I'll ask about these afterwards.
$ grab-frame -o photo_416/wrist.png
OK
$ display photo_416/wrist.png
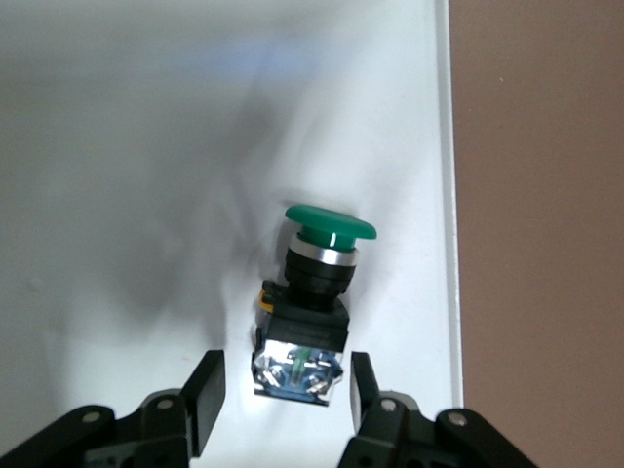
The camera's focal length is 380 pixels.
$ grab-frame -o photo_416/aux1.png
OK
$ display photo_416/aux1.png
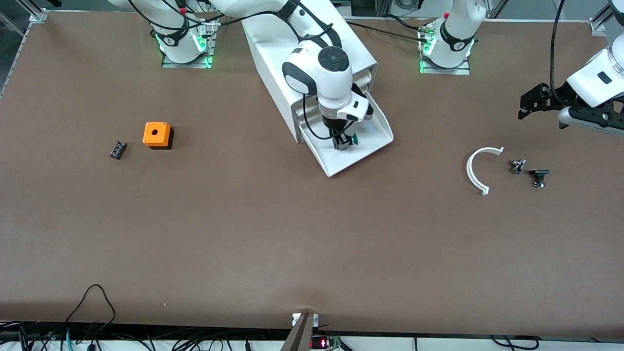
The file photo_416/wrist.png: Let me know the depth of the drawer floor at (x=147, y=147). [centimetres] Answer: 16.7 centimetres
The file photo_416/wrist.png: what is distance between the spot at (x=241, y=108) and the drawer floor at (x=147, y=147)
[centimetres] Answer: 4.5 centimetres
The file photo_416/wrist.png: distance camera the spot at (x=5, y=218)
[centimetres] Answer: 16.2 centimetres
